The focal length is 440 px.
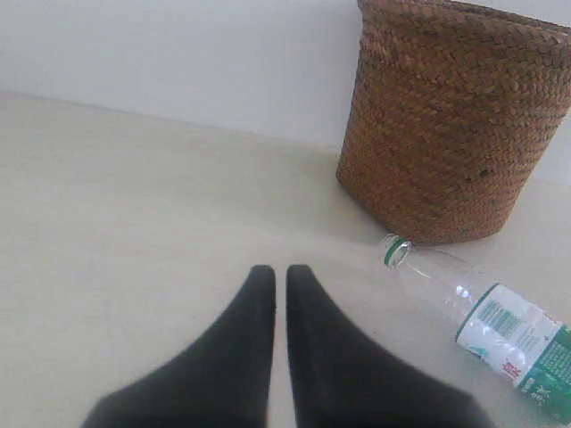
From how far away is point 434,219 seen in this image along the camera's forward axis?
464 mm

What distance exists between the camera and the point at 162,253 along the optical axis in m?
0.415

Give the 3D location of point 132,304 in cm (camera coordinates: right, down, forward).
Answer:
(-12.2, 8.9, 35.7)

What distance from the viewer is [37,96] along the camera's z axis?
0.649m

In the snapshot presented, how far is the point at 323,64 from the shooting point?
0.618 meters

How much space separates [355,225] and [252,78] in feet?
0.873

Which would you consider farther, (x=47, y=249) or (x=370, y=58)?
(x=370, y=58)

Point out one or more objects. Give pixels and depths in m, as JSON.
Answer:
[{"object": "bottle", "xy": [485, 323], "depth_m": 0.356}, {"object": "basket", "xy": [446, 120], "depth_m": 0.411}]

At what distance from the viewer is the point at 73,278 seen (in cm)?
37.0

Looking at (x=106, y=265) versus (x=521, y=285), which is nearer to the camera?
(x=106, y=265)

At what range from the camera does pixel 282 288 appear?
0.312 feet

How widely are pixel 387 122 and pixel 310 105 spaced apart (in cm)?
21.2

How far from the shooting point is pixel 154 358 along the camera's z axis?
31.9 centimetres

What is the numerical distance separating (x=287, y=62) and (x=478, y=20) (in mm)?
300

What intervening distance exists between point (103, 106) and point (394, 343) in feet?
1.726

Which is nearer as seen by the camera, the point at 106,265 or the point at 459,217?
the point at 106,265

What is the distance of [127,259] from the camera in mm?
399

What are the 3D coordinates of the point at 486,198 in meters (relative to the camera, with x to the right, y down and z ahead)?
(0.211, 0.004, 0.460)
